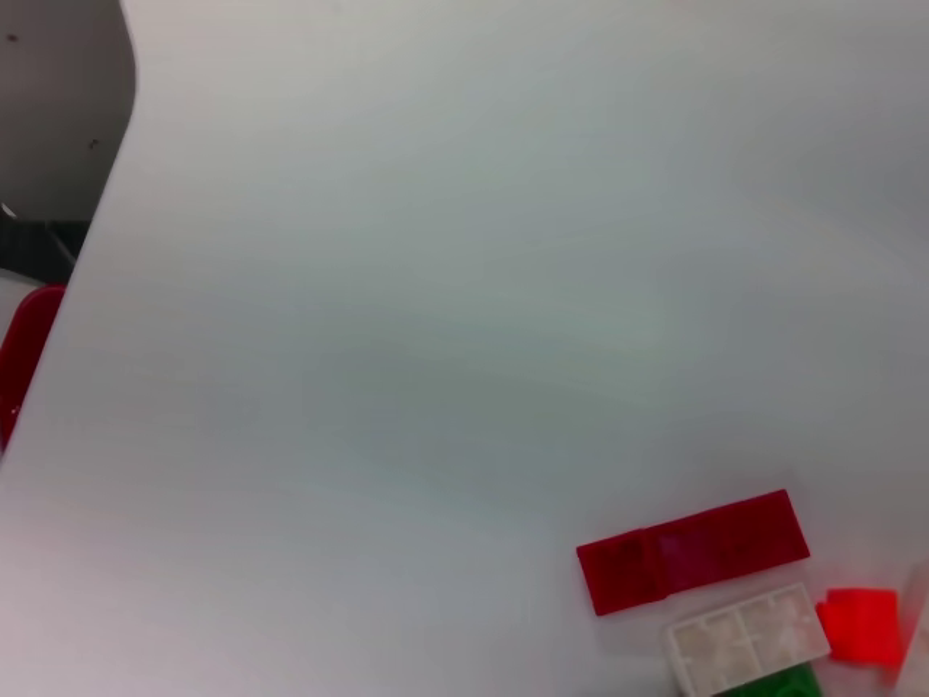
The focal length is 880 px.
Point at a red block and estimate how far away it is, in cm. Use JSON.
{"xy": [694, 548], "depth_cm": 19.9}
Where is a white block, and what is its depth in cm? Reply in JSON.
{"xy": [748, 645], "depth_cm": 19.2}
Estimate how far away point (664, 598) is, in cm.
20.0
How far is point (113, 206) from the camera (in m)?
0.230
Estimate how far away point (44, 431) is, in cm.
21.5
